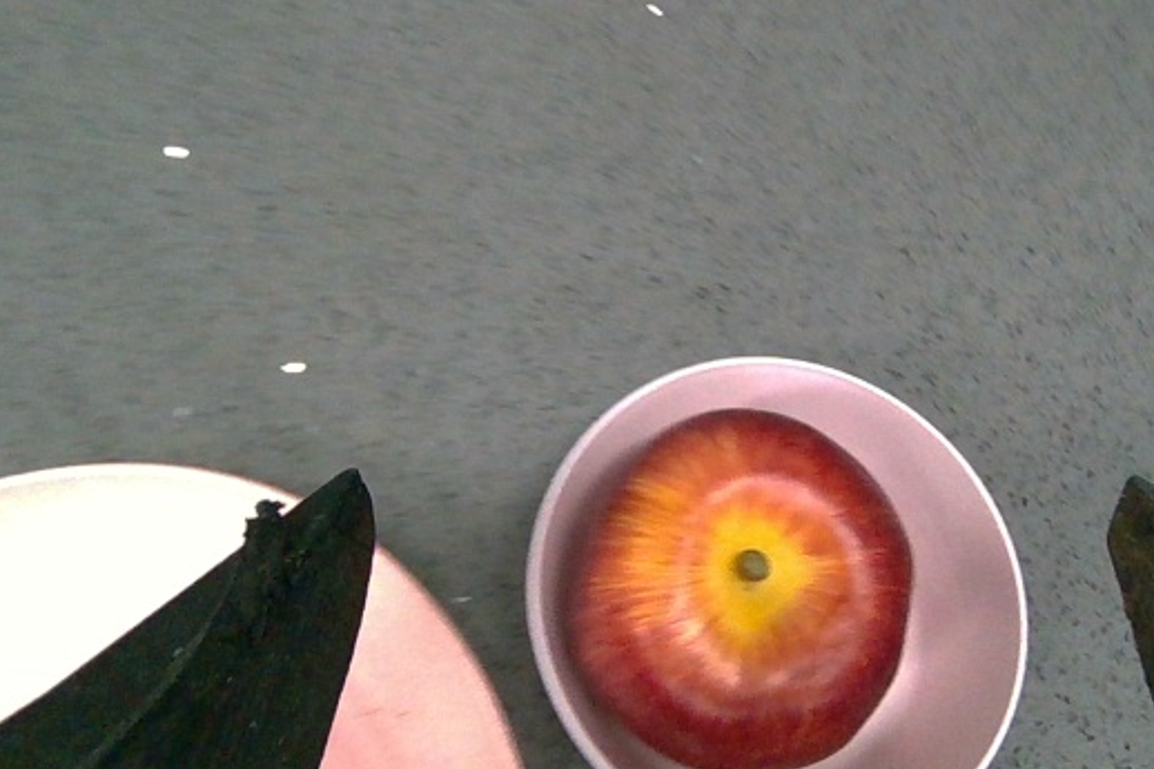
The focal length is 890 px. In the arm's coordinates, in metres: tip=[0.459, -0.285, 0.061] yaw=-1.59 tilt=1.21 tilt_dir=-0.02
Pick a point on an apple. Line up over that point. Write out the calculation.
Apple: at (740, 587)
Going straight down, the gripper lands at: (677, 760)
Offset right in the picture ≈ 0.012 m
Offset up in the picture ≈ 0.029 m
Picture right, in the arm's axes = (cos(yaw), sin(yaw)) = (cos(-1.59), sin(-1.59)) = (-0.019, -1.000)
Picture up, in the arm's axes = (-sin(yaw), cos(yaw)) = (1.000, -0.019)
Move = offset right × picture right + offset up × picture up = 0.012 × (-0.019, -1.000) + 0.029 × (1.000, -0.019) = (0.029, -0.013) m
Target = tip + move = (0.459, -0.285) + (0.029, -0.013) = (0.488, -0.298) m
Distance to move = √(0.029² + (-0.013)²) = 0.032 m
Lined up before moving (within 0.02 m)? 0.032 ≥ 0.02, so no
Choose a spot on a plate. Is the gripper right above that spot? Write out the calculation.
Plate: at (72, 645)
Going straight down, the gripper lands at: (677, 760)
Offset right in the picture ≈ -0.152 m
Offset up in the picture ≈ 0.032 m
Picture right, in the arm's axes = (cos(yaw), sin(yaw)) = (cos(-1.59), sin(-1.59)) = (-0.019, -1.000)
Picture up, in the arm's axes = (-sin(yaw), cos(yaw)) = (1.000, -0.019)
Move = offset right × picture right + offset up × picture up = -0.152 × (-0.019, -1.000) + 0.032 × (1.000, -0.019) = (0.035, 0.151) m
Target = tip + move = (0.459, -0.285) + (0.035, 0.151) = (0.494, -0.134) m
Distance to move = √(0.035² + 0.151²) = 0.155 m
Lined up (within 0.02 m)? 0.155 ≥ 0.02, so no
